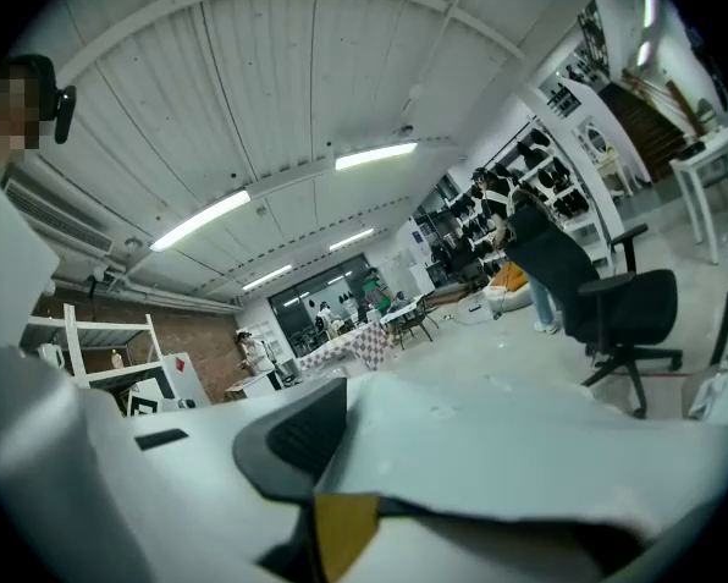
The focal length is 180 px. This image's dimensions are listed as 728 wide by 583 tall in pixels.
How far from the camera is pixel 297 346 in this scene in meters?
4.463

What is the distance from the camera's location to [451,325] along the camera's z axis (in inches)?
112.36

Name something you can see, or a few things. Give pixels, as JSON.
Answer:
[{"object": "tablecloth", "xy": [496, 455]}]

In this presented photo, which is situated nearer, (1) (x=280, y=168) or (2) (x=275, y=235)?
(1) (x=280, y=168)

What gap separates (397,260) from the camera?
18.308 ft

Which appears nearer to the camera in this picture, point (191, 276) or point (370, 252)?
point (191, 276)

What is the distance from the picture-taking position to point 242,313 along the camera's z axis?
437.9 centimetres

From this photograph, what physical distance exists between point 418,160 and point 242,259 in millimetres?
3971

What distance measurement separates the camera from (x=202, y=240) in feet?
6.877

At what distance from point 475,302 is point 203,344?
491.2 centimetres

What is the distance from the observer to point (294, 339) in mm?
4476

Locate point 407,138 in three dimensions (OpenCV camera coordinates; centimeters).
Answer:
(68.2, -234.6, 229.7)

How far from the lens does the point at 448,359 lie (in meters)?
1.964

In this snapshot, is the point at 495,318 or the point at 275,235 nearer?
the point at 495,318

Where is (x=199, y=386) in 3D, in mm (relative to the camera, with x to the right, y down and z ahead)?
(-2086, 1237, 1713)

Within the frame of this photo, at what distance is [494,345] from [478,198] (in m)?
2.229

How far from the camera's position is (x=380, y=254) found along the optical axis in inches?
216.06

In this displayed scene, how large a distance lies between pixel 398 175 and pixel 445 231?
3.968 m
